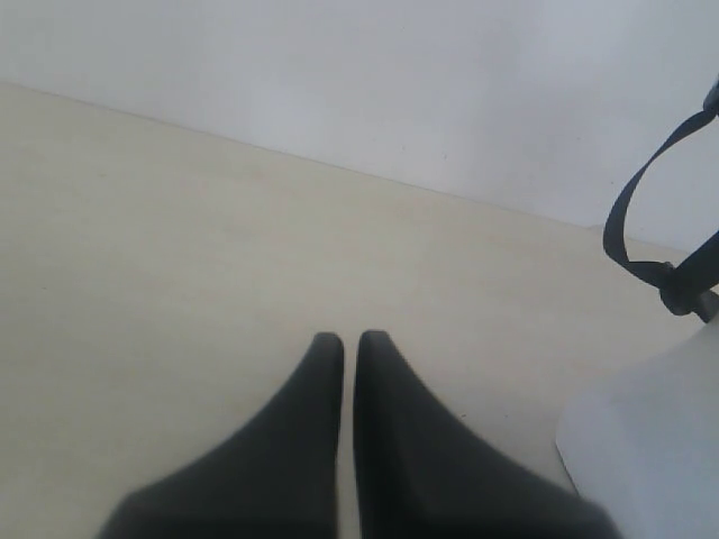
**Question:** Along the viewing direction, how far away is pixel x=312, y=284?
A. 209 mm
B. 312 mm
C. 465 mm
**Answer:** C. 465 mm

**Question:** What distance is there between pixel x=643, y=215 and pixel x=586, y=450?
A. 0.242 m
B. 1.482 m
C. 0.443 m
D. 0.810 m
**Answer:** C. 0.443 m

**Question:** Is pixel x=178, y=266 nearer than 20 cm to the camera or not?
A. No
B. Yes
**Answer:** A. No

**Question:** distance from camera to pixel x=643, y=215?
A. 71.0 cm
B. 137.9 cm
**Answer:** A. 71.0 cm

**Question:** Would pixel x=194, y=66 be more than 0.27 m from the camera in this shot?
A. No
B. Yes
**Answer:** B. Yes

